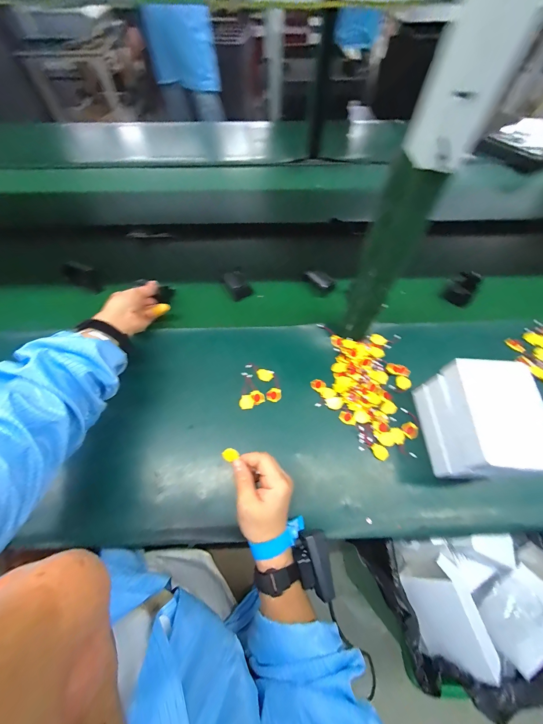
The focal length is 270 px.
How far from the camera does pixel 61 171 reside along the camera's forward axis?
86.6 centimetres

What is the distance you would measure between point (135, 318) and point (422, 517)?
542 millimetres

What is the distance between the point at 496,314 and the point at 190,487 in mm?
672

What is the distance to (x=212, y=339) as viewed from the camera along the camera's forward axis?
50.6cm

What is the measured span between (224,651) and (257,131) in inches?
57.88

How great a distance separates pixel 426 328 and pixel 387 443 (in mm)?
253

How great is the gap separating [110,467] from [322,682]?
1.202ft

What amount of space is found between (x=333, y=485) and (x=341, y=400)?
0.134 meters

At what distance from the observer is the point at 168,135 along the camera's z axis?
3.530 feet

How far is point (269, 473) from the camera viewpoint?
1.112 ft

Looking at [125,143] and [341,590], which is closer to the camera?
[341,590]

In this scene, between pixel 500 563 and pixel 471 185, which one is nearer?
pixel 500 563

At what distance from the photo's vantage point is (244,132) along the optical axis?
1.077 meters

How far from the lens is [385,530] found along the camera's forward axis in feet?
1.204

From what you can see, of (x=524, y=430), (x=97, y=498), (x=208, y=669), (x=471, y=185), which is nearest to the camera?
(x=208, y=669)

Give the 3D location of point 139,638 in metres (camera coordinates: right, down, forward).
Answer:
(-0.117, 0.245, 0.236)

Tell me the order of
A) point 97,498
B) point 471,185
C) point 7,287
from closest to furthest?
point 97,498 → point 7,287 → point 471,185

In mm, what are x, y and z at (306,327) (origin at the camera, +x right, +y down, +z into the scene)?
(68, -66, 514)

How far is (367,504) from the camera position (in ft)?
1.278

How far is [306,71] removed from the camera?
110.5 cm

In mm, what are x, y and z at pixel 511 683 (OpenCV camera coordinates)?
(369, 493, 409)

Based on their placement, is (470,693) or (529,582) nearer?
(470,693)

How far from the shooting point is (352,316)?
17.50 inches
